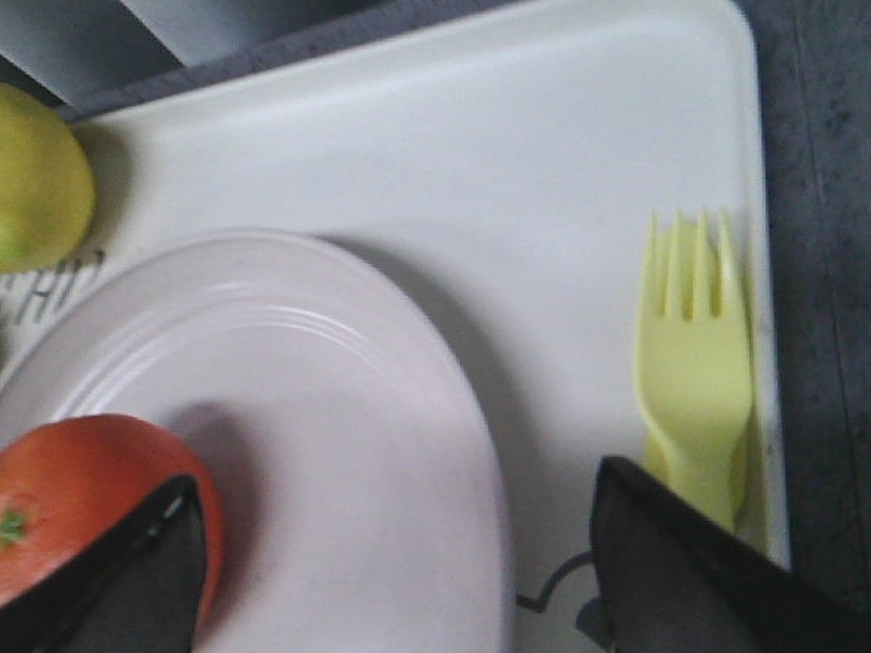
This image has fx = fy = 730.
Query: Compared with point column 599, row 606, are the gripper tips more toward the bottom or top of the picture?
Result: top
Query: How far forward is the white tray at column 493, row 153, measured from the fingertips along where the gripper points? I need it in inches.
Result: 5.1 in
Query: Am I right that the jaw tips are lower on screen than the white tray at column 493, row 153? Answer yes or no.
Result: yes
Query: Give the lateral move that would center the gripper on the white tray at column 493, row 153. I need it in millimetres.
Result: right: 27 mm
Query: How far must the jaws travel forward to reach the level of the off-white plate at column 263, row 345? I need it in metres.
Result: 0.121 m
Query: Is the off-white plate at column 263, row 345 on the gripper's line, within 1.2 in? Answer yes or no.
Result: no
